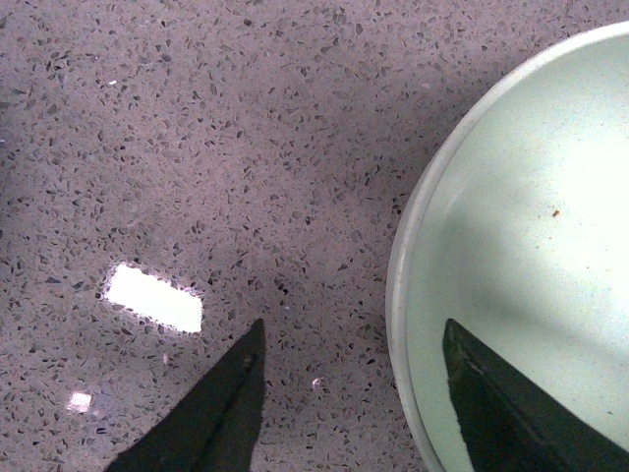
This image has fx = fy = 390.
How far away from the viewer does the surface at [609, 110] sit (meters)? About 0.110 m
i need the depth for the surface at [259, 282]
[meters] About 0.131 m
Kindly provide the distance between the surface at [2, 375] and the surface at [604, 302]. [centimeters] About 20.2 cm
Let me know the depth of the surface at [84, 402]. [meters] About 0.126 m
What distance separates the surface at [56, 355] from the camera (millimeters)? About 125 mm
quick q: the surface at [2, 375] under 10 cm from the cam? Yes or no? No
